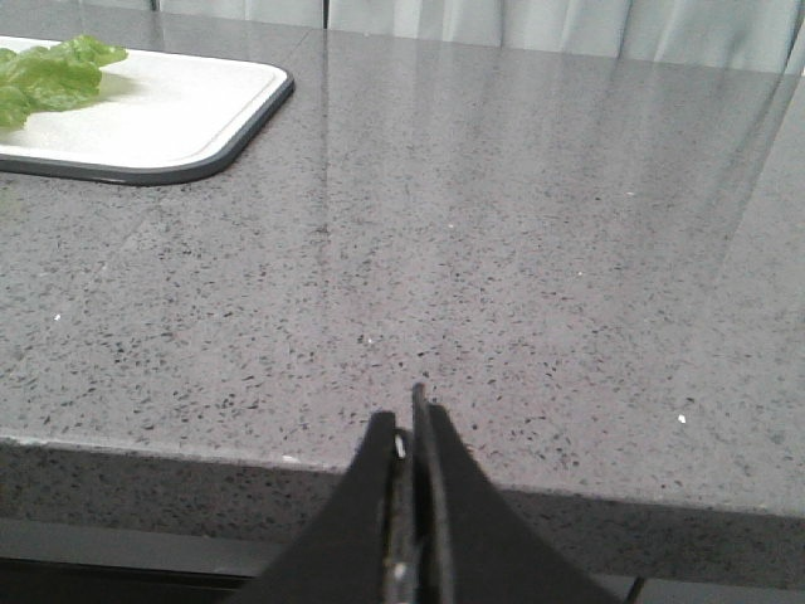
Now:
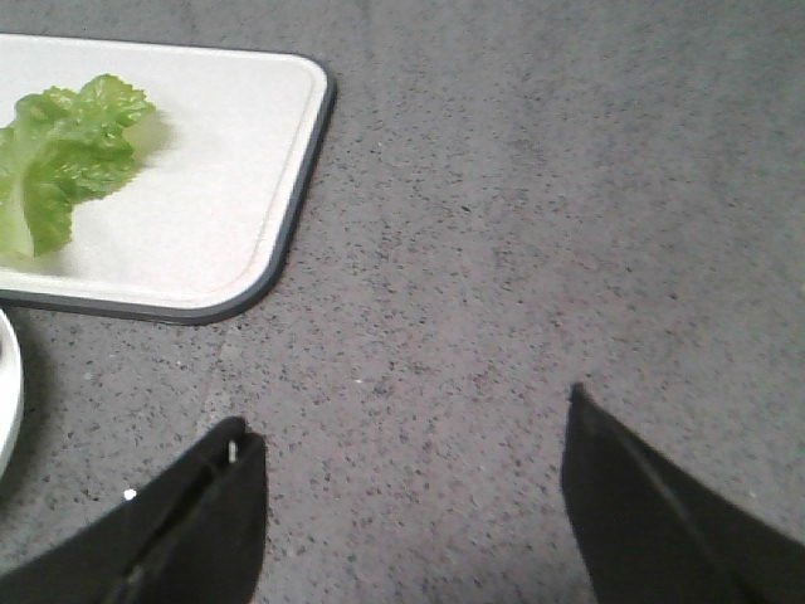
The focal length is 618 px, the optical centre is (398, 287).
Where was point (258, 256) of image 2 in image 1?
[209, 148]
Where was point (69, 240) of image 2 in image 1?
[22, 129]
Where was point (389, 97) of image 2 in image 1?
[342, 93]
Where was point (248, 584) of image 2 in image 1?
on the gripper
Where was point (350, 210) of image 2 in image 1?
[301, 140]
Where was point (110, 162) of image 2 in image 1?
[74, 90]
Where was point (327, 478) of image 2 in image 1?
[261, 278]
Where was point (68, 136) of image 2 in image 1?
[40, 57]
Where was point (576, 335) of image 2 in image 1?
[512, 215]
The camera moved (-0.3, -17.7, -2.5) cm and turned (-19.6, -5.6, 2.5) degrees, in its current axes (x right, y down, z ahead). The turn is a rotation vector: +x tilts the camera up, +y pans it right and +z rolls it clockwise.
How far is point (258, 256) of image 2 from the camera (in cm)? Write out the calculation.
Same point in image 1: (209, 148)
Lens distortion: small
With the camera's turn undone = (209, 148) rotated by (19.6, 5.6, -2.5) degrees = (240, -87)
Disparity in y = -87 − 256 = -343 px
Pixels from centre = -87 − 287 = -374 px
Depth = (focal length × move down − pixels from centre × move ahead) / disparity = (618 × (-17.7) − (-374) × (-2.5)) / (-343) = (-10938.6 − 935) / (-343) = -11873.6 / (-343) = 34.6 cm
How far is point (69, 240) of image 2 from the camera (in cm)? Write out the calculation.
Same point in image 1: (22, 129)
Lens distortion: small
With the camera's turn undone = (22, 129) rotated by (19.6, 5.6, -2.5) degrees = (39, -92)
Disparity in y = -92 − 240 = -332 px
Pixels from centre = -92 − 287 = -379 px
Depth = (focal length × move down − pixels from centre × move ahead) / disparity = (618 × (-17.7) − (-379) × (-2.5)) / (-332) = (-10938.6 − 947.5) / (-332) = -11886.1 / (-332) = 35.8 cm
